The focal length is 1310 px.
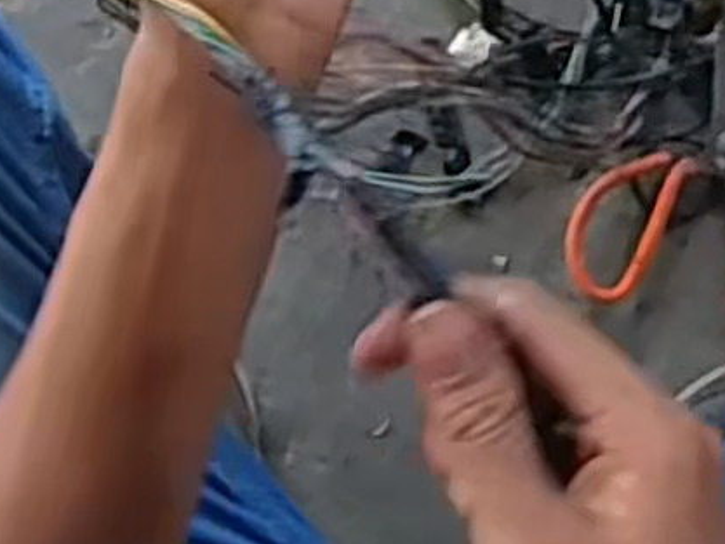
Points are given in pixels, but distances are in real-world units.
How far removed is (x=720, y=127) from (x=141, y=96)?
1.587 ft

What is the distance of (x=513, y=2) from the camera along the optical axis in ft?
2.603

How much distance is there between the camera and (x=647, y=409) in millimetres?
319

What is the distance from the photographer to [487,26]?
785 millimetres

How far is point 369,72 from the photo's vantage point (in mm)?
816

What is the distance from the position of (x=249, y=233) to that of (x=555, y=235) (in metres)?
0.418

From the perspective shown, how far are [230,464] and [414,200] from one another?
0.281 metres

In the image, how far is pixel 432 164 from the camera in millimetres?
807

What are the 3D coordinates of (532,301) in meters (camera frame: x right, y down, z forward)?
(0.043, 0.008, 0.334)

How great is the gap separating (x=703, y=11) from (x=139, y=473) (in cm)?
50.7

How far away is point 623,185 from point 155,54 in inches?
18.15

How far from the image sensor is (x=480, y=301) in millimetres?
334

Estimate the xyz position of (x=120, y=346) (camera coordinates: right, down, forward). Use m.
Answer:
(-0.074, 0.023, 0.400)

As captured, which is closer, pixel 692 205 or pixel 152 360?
pixel 152 360

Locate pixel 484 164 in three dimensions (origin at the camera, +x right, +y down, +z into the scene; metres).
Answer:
(0.074, -0.066, 0.805)

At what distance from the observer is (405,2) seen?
799 millimetres

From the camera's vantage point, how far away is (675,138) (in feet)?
2.557

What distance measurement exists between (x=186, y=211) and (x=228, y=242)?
0.060ft

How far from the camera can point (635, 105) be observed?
2.572ft

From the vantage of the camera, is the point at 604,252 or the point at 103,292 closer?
the point at 103,292
